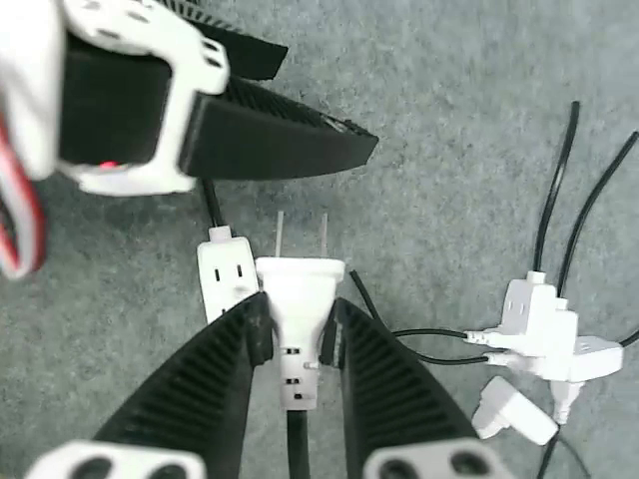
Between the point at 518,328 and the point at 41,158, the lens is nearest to the point at 41,158.
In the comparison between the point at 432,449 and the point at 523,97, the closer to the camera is the point at 432,449.
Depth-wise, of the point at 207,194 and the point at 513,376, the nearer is the point at 207,194.
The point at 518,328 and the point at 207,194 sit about 0.220 m from each other.
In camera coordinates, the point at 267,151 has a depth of 0.132 m.
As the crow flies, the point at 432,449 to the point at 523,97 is 0.286 m.
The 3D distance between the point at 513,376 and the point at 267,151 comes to 0.286 m.
